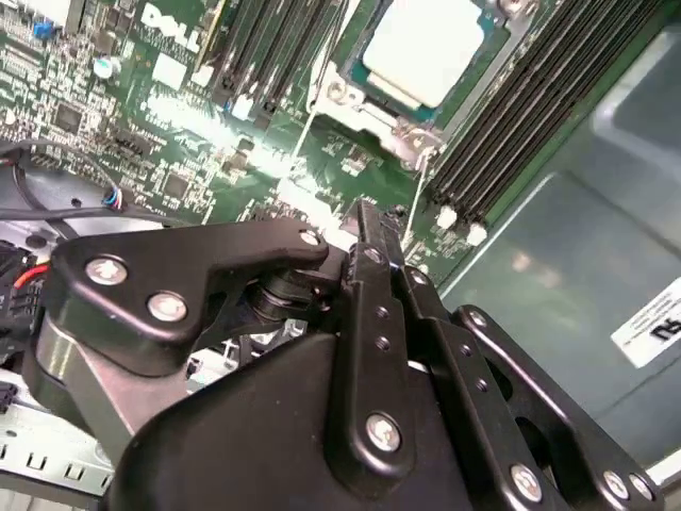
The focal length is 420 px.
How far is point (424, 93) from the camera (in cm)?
19.4
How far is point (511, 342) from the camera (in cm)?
11.6
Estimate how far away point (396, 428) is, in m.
0.07
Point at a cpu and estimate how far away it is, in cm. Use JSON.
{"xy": [419, 48], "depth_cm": 18.4}
